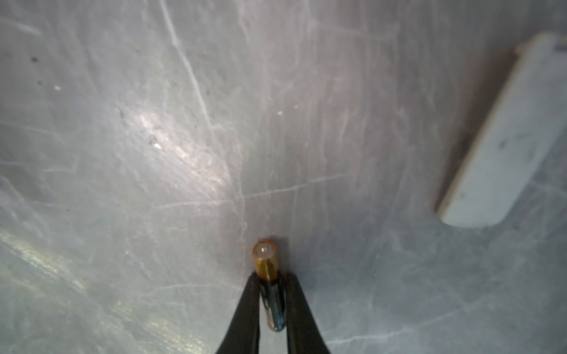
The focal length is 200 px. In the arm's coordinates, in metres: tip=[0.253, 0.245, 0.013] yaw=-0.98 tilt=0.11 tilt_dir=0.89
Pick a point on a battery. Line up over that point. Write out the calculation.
Battery: pixel (264, 251)
Where the gripper would land: (274, 284)
Error right in the picture ≈ -0.005 m
Error up in the picture ≈ 0.020 m
Picture right, in the arm's axes = (cos(yaw), sin(yaw)) = (cos(-0.98), sin(-0.98)) = (0.557, -0.830)
Picture up, in the arm's axes = (-sin(yaw), cos(yaw)) = (0.830, 0.557)
Move = error right × picture right + error up × picture up = -0.005 × (0.557, -0.830) + 0.020 × (0.830, 0.557) = (0.014, 0.015) m
Goal = tip + move = (0.253, 0.245) + (0.014, 0.015) = (0.267, 0.260) m
Distance to move = √(0.014² + 0.015²) = 0.021 m
Lined up before moving (within 0.02 m)? 0.021 ≥ 0.02, so no
